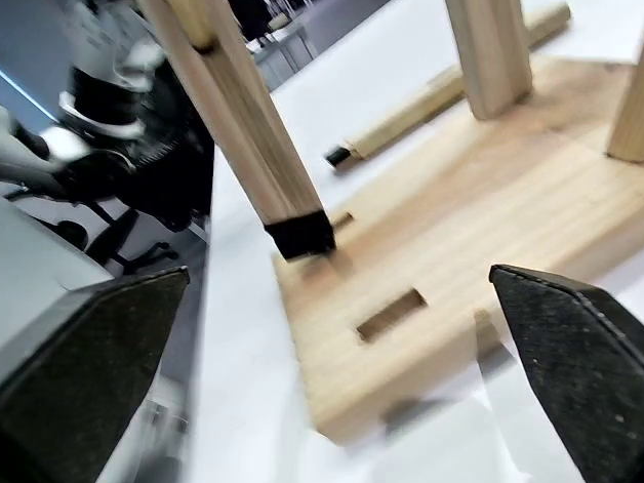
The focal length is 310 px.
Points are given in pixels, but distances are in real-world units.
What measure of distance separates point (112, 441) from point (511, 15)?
0.264 metres

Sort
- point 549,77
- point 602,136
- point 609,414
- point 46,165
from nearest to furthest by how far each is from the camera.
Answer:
point 609,414
point 602,136
point 549,77
point 46,165

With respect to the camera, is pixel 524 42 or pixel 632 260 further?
pixel 524 42

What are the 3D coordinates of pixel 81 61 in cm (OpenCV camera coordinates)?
(-23.4, -17.5, 31.2)

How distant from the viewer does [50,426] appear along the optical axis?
0.050m

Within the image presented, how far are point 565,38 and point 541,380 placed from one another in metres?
0.317

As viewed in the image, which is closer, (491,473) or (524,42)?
(491,473)

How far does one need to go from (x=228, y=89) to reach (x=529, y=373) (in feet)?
0.549

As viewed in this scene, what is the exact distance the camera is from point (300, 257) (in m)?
0.213

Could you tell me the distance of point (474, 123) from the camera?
0.729ft

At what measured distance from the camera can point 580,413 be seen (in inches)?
2.46

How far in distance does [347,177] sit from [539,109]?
164 mm

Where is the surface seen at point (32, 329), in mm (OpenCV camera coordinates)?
(-52, 16, 56)

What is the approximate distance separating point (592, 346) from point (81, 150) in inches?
17.43

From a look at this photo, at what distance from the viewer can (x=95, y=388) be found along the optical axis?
60 mm

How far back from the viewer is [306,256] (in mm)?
213

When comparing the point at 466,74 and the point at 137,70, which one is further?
the point at 137,70

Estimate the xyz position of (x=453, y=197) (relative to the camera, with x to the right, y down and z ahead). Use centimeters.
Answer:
(7.6, -2.5, 18.2)

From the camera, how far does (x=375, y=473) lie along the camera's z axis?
0.393 feet

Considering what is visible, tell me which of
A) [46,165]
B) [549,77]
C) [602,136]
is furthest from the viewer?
[46,165]

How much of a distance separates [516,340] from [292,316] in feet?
0.400

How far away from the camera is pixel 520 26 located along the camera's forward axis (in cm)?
19.1

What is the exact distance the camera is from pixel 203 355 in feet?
0.802
